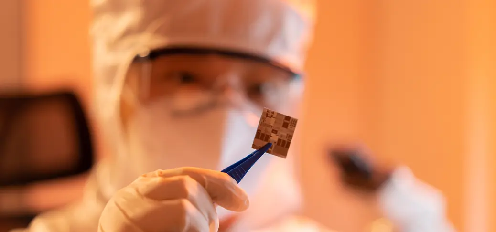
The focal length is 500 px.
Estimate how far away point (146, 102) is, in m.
0.518
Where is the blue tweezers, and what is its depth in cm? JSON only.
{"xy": [245, 163], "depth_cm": 33.6}
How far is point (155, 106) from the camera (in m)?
0.511
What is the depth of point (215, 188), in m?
0.325
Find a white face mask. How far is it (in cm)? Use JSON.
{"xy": [193, 140], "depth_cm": 48.1}
